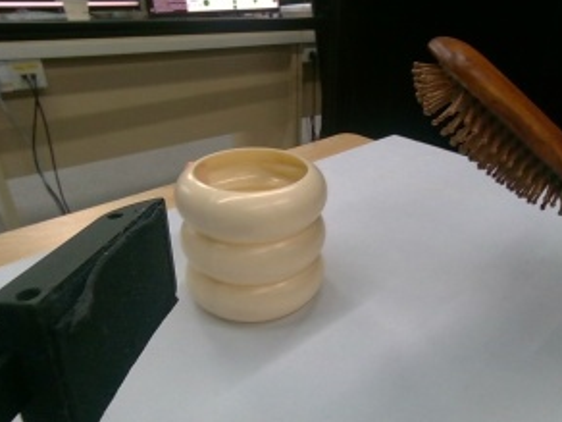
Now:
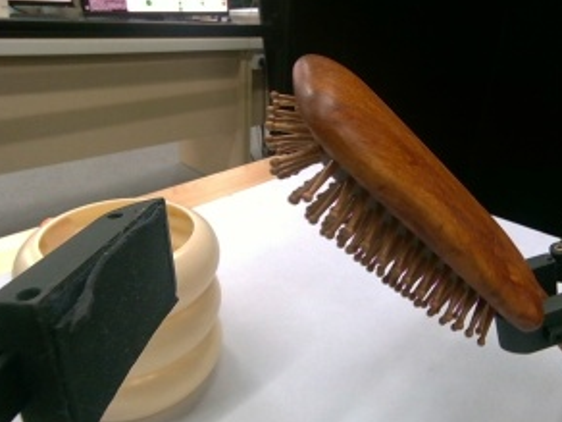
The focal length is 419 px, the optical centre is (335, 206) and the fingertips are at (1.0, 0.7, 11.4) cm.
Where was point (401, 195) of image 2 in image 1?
[506, 106]
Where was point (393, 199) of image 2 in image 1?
[501, 108]
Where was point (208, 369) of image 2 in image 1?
[315, 289]
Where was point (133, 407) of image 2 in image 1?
[259, 311]
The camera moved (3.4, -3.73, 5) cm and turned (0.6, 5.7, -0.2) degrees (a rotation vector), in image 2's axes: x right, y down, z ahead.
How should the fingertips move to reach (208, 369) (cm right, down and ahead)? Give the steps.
Match in image 1: (315, 289)
Lens distortion: small
Without the rotation = (315, 289) rotated by (-0.6, -5.7, 0.2) degrees = (272, 294)
Parallax in y = 294 - 369 = -75 px
Pixels from centre = 294 - 206 = 88 px
Depth = (focal length * move down - pixels from centre * move ahead) / parallax = (419 * (-3.73) - 88 * 5) / (-75) = (-1562.87 - 440) / (-75) = -2002.87 / (-75) = 26.7 cm
Right of the camera = (x - centre x) * depth / focal length = (208 - 335) * 26.7 / 419 = -8.1 cm
Down from the camera = (y - centre y) * depth / focal length = (369 - 206) * 26.7 / 419 = 10.4 cm
From the fingertips = (right, down, depth) - fingertips = (-8.1, 10.4, 26.7) - (1.0, 0.7, 11.4) = (-9.1, 9.7, 15.3) cm
Between the fingers? no
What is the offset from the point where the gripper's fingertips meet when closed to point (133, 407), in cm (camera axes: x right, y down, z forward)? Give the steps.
Match in image 1: (259, 311)
Lens distortion: small
Without the rotation = (259, 311) rotated by (-0.6, -5.7, 0.2) degrees = (214, 318)
Parallax in y = 318 - 407 = -89 px
Pixels from centre = 318 - 206 = 112 px
Depth = (focal length * move down - pixels from centre * move ahead) / parallax = (419 * (-3.73) - 112 * 5) / (-89) = (-1562.87 - 560) / (-89) = -2122.87 / (-89) = 23.9 cm
Right of the camera: about -11.6 cm
Down from the camera: about 11.5 cm
From the fingertips = (right, down, depth) - fingertips = (-11.6, 11.5, 23.9) - (1.0, 0.7, 11.4) = (-12.6, 10.8, 12.5) cm
Between the fingers? no
